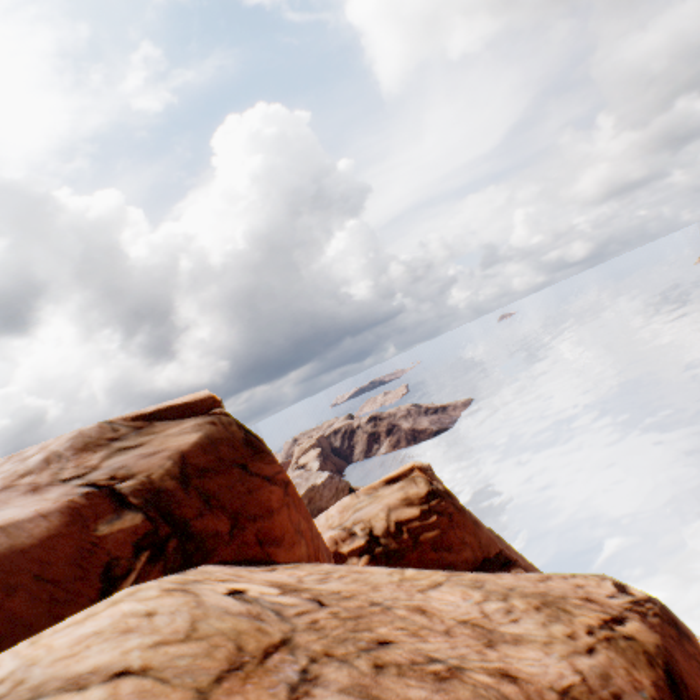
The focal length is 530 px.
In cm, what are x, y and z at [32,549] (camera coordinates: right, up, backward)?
(-474, -293, -839)

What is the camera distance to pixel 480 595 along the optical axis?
854 centimetres

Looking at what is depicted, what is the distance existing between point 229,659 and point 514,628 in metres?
3.97

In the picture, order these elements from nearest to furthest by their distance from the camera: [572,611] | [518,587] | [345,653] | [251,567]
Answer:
[345,653] → [572,611] → [518,587] → [251,567]

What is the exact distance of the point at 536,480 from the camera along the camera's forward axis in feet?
248

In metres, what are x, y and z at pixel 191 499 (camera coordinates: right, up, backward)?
(-3.17, -2.96, -11.10)

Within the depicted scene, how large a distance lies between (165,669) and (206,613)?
1457mm

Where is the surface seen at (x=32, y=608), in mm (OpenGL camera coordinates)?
(-4243, -3412, -7606)

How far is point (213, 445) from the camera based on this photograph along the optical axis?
13.3 meters

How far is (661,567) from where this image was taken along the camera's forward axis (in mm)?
46152

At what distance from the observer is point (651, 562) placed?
4736 cm

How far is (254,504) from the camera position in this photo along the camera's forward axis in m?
12.0

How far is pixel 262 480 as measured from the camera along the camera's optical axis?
12.8 meters

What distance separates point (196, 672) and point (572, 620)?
5.49 meters

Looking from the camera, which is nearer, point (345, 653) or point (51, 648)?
point (51, 648)

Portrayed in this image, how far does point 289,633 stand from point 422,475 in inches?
1080

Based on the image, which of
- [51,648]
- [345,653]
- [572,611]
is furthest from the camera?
[572,611]

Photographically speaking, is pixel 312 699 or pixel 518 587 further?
pixel 518 587

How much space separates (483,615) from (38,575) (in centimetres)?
632

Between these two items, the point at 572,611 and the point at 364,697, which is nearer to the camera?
the point at 364,697

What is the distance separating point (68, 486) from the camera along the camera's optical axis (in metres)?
10.7

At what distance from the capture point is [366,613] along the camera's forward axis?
7328 mm

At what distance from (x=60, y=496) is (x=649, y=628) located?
33.0 feet
